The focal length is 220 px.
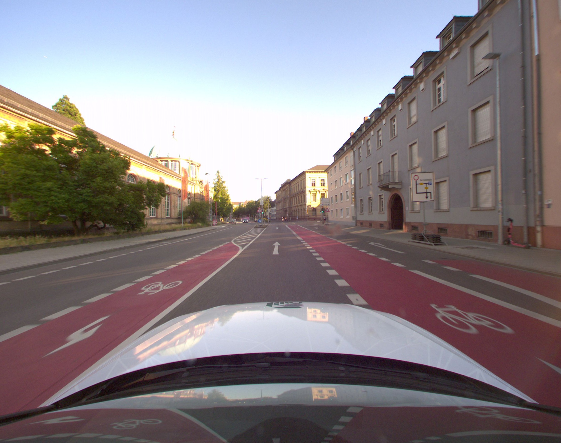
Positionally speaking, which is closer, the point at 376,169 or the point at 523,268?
the point at 523,268

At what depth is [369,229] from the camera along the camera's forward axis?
2190cm

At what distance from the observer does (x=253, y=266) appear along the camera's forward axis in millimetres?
6688

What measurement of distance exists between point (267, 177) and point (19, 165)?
102ft

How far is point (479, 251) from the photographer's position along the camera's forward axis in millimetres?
8744

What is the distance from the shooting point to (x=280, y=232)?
2068 centimetres

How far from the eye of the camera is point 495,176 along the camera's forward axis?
10.6 m

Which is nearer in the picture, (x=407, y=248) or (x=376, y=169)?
(x=407, y=248)

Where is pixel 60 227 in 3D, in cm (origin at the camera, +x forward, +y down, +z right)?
(1943, 48, -1931)

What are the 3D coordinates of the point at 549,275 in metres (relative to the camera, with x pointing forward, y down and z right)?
(5.47, 1.32, 6.70)

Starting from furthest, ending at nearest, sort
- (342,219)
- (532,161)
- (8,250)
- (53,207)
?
(342,219) → (53,207) → (8,250) → (532,161)

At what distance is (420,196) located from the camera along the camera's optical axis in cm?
1188

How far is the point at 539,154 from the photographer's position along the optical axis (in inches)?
344

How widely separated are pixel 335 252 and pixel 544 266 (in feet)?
19.4

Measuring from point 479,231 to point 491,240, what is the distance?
0.84 metres

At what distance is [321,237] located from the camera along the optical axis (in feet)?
50.9

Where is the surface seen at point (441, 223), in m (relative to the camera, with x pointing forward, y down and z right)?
(14.41, 0.11, 10.53)

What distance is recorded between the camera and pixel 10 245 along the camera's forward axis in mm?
11252

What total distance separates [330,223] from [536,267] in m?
32.4

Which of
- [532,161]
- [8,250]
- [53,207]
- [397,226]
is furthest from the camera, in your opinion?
[397,226]

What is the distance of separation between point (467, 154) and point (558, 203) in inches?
195

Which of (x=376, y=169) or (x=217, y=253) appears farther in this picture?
(x=376, y=169)

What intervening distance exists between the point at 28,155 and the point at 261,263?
775 inches
